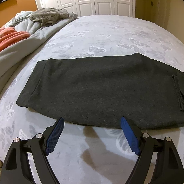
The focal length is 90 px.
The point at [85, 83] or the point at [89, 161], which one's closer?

The point at [89, 161] is closer to the camera.

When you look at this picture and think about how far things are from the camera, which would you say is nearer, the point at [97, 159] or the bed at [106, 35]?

The point at [97, 159] is the nearer one.

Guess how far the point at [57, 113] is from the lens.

The camera is 0.152 m from the point at [57, 113].

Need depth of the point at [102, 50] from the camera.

Around 0.288 m.

